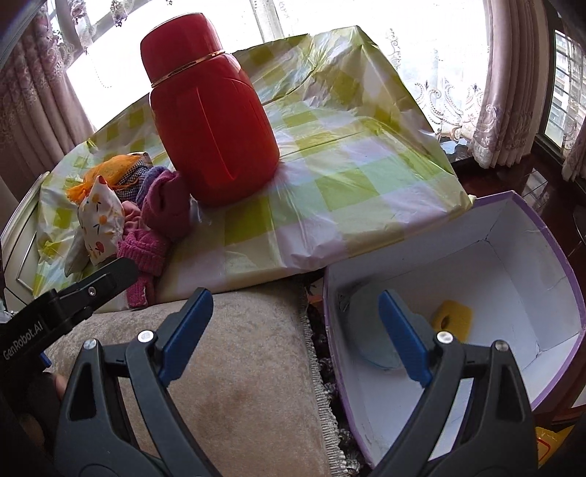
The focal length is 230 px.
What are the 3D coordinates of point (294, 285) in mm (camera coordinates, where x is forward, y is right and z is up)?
(232, -2, -60)

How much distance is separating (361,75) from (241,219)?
29.9cm

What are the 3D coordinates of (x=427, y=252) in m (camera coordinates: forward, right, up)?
(0.266, 0.177, -0.033)

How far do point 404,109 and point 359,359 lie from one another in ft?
1.085

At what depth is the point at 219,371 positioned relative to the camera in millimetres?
115

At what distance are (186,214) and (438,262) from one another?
353 mm

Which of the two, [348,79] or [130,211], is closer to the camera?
[130,211]

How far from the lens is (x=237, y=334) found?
14.3cm

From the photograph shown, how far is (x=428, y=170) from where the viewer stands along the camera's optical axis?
0.223 meters

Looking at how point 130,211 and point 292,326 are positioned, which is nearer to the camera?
point 292,326

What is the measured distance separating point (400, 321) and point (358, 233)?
120mm

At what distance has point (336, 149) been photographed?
0.949ft

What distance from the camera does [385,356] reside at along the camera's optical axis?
0.216 meters

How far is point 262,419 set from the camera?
0.309ft

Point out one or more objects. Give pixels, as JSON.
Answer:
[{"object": "box", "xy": [520, 235]}]

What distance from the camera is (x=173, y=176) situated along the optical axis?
0.708 ft

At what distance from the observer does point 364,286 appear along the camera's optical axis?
0.905 feet
